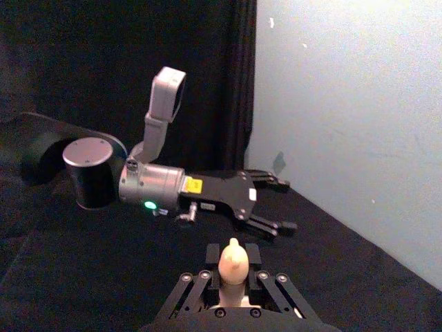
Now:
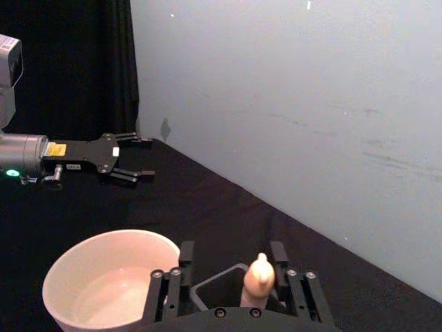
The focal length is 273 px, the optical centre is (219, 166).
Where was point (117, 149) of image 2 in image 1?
[253, 191]
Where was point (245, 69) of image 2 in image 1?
[405, 106]
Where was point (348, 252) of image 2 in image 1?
out of view
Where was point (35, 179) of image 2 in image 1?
[166, 212]
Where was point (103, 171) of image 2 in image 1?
[241, 217]
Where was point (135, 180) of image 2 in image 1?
[275, 233]
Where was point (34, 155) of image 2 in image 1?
[173, 190]
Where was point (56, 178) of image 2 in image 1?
[192, 218]
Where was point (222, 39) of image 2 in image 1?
[372, 69]
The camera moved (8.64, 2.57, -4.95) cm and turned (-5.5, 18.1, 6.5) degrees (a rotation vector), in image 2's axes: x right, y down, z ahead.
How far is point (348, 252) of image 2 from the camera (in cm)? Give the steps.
Match in image 1: out of view, so can't triangulate
Depth by eye ~ 42.2 cm
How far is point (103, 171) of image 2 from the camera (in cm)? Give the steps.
Match in image 1: (241, 217)
Lens distortion: small
Corrected for the turn = (241, 217) rotated by (5.5, -18.1, -6.5) degrees = (158, 193)
Shift in x = 158 - 103 = 55 px
Pixels from centre = 158 - 219 = -61 px
Depth = (focal length * move right - pixels from centre * move ahead) / shift = (273 * 8.64 - (-61) * (-4.95)) / 55 = (2358.72 - 301.95) / 55 = 2056.77 / 55 = 37.4 cm
